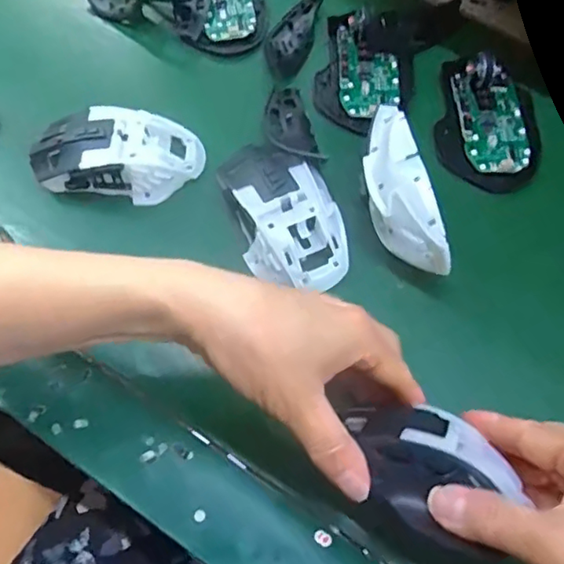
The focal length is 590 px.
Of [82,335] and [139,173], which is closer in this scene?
[82,335]

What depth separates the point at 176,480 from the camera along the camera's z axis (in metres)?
0.329

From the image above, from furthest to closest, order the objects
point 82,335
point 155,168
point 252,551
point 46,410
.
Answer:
1. point 155,168
2. point 46,410
3. point 252,551
4. point 82,335

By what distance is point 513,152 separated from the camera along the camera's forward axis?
1.362ft

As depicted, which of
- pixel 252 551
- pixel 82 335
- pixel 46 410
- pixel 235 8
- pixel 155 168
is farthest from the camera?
pixel 235 8

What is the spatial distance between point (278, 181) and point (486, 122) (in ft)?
0.549

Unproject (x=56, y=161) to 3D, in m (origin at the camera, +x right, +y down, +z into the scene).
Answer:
(-0.151, -0.081, 0.393)

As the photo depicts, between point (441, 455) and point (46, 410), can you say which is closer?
point (441, 455)

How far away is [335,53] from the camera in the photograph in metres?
0.465

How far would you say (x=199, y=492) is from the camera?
0.326 metres

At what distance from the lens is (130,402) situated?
0.347 metres

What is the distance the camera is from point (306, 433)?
26.0cm

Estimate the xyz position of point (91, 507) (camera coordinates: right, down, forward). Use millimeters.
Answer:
(-143, 169, 442)

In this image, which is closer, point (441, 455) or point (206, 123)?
point (441, 455)

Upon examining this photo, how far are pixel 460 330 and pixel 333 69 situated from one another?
0.758 feet

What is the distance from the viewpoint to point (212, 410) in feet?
1.166

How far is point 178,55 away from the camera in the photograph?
48.0cm

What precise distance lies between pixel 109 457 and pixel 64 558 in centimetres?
14.6

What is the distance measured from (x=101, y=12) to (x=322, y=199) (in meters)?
0.276

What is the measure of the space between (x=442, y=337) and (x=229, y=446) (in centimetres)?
14.4

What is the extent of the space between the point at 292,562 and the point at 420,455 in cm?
9.9

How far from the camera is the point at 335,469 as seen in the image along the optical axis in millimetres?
260

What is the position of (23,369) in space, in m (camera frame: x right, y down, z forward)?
(-0.154, 0.052, 0.352)
